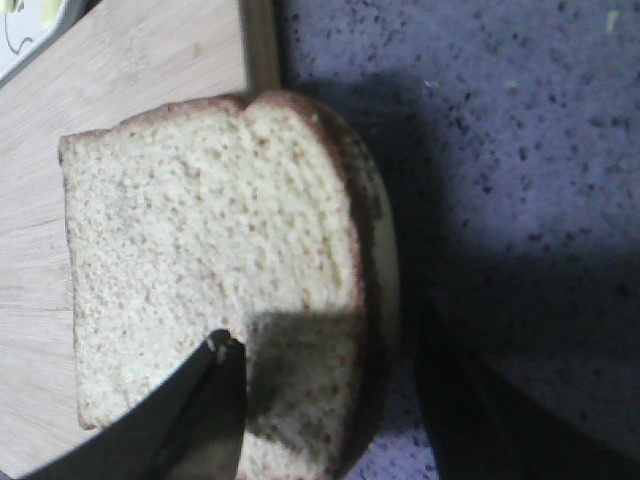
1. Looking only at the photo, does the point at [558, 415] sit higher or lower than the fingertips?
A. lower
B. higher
A
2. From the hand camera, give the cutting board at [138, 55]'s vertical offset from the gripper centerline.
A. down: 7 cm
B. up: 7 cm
B
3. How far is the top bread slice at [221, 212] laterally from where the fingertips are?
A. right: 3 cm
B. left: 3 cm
B
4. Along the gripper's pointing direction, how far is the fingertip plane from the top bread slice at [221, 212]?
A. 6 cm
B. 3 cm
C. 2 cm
B
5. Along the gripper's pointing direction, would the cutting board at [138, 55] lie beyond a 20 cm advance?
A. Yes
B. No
B
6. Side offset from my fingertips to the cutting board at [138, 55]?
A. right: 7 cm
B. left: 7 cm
B
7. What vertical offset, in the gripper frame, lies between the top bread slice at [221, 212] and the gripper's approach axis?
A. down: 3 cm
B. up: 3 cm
B
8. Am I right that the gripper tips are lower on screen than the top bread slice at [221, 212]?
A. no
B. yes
B
